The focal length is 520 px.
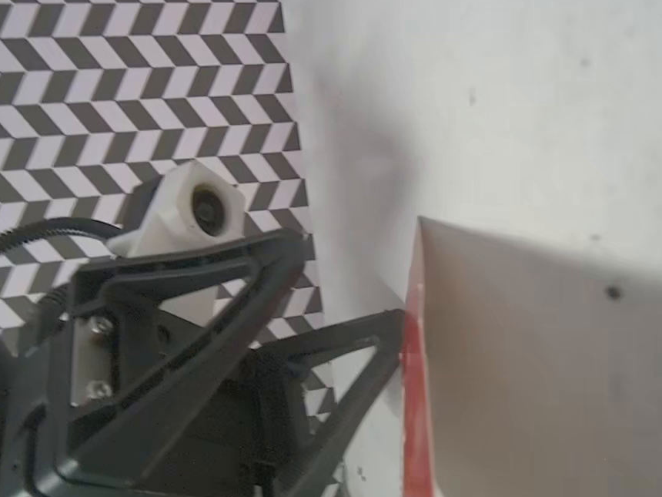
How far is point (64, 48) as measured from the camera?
0.440 m

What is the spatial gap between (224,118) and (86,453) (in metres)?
0.370

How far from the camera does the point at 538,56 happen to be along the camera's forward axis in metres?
0.073

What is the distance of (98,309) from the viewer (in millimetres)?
157

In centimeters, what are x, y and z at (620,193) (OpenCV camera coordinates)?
(3.4, -0.6, 6.1)

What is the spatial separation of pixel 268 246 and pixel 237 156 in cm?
33.3

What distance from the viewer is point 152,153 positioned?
454 mm

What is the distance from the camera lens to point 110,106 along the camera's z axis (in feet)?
1.468

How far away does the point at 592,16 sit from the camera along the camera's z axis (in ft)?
0.205

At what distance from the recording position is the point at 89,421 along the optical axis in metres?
0.135

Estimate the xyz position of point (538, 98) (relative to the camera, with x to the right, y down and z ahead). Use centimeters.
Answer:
(2.9, -1.9, 7.4)

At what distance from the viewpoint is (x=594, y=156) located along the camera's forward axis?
2.51 inches

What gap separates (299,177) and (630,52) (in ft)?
1.388

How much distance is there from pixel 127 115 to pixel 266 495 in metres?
0.352

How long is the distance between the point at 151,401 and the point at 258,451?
0.073 metres

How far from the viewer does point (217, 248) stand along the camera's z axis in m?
0.156

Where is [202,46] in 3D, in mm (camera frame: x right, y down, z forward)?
(-105, -155, 459)
